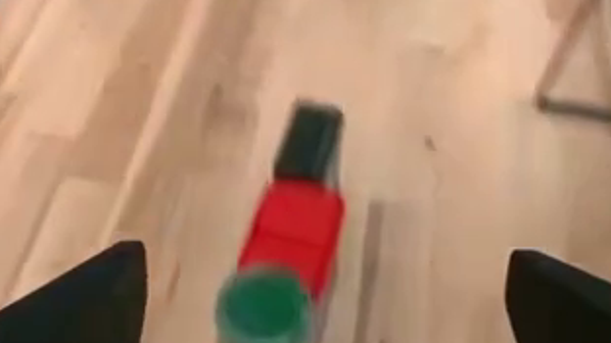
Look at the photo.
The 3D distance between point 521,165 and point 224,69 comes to 24 cm.
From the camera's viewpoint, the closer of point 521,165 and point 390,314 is point 390,314.
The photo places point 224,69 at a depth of 52 cm.
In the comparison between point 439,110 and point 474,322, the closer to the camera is point 474,322.
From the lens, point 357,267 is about 42 cm away.
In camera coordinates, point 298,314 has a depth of 29 cm.
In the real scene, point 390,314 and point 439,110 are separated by 17 cm, point to point.
